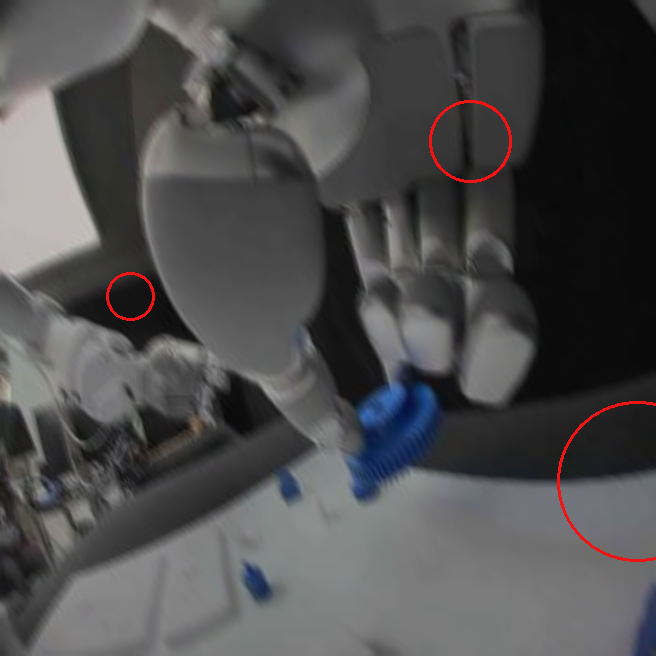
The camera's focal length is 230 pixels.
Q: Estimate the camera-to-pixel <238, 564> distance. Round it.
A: Approximately 13 cm.
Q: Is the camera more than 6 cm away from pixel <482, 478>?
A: Yes.
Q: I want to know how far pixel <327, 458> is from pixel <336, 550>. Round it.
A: Approximately 15 cm.
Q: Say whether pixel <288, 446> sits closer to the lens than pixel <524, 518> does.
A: No.
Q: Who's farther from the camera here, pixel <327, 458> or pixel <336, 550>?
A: Pixel <327, 458>.
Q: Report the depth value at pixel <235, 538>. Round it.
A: Approximately 17 cm.
